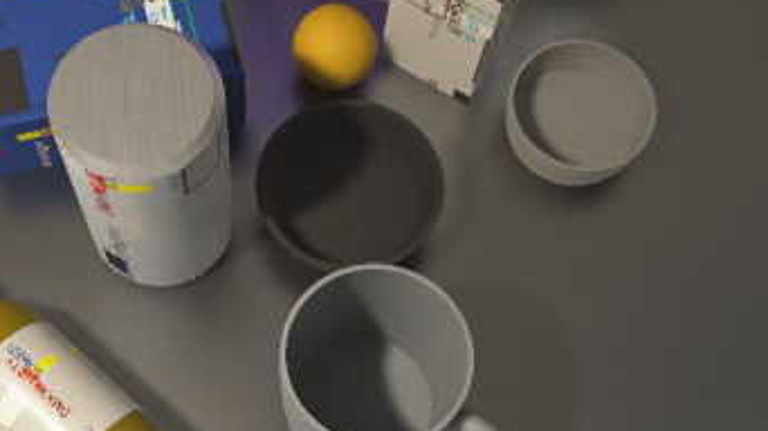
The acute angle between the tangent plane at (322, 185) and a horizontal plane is 0 deg.
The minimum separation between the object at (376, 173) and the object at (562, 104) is 41 mm.
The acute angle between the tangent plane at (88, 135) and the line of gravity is 89 deg.
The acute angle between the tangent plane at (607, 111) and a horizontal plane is 0 deg.
